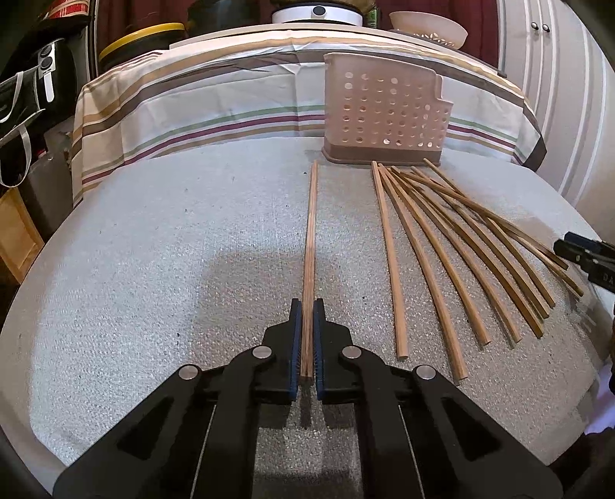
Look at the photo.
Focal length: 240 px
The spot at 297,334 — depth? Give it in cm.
Approx. 9.1 cm.
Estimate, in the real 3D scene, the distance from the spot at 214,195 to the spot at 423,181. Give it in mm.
Approx. 240 mm.
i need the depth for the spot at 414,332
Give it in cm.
Approx. 12.4 cm.
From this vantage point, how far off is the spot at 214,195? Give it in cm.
Approx. 23.6 cm.
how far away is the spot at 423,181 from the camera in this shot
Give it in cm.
Approx. 25.3 cm.
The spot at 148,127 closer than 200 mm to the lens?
No.
